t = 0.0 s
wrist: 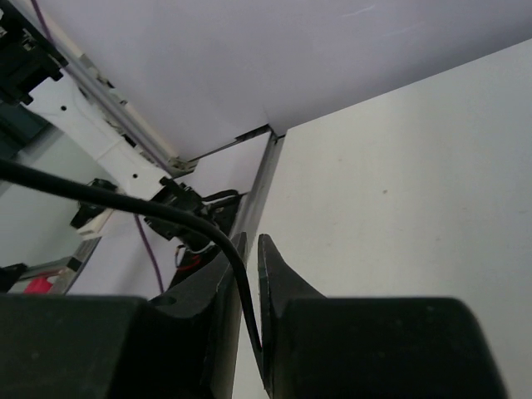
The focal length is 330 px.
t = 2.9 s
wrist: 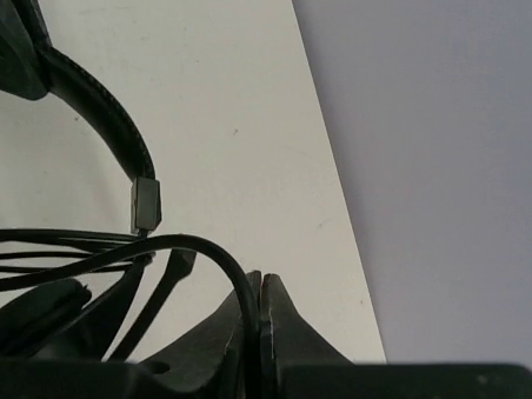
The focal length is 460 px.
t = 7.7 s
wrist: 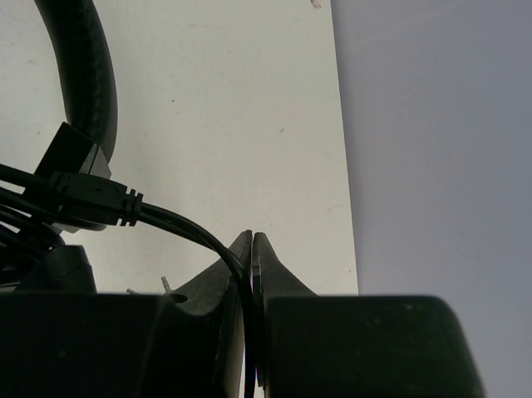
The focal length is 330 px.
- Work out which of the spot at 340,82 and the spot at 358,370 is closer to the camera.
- the spot at 358,370
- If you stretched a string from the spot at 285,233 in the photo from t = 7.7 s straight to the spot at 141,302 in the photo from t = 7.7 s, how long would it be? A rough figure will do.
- 49 centimeters
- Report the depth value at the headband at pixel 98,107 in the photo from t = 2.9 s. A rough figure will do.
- 21 centimeters
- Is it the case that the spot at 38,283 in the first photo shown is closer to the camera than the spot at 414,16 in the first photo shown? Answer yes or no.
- no
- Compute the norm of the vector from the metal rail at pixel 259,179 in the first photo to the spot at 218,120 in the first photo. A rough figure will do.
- 22 centimeters
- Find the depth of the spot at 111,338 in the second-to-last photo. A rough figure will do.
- 19 centimeters
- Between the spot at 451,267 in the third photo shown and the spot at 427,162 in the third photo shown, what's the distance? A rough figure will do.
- 18 centimeters
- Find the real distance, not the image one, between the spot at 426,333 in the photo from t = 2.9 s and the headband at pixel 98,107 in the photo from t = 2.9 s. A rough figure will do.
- 56 centimeters
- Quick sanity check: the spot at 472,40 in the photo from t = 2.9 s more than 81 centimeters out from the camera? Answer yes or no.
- no
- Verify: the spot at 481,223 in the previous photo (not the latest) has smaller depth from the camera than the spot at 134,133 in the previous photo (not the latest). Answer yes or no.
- no
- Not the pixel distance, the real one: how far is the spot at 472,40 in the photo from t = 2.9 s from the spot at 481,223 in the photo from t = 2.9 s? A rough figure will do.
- 21 centimeters
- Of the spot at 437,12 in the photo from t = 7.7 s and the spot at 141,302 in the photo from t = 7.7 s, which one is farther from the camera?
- the spot at 437,12 in the photo from t = 7.7 s
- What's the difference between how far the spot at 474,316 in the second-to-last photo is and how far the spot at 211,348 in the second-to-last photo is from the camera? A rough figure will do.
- 49 centimeters
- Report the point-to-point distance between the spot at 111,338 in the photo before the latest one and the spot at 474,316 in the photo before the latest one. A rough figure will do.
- 52 centimeters
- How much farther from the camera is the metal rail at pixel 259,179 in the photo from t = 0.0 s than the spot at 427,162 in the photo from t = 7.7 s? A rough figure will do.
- 12 centimeters
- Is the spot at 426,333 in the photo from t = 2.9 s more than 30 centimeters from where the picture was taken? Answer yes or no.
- yes
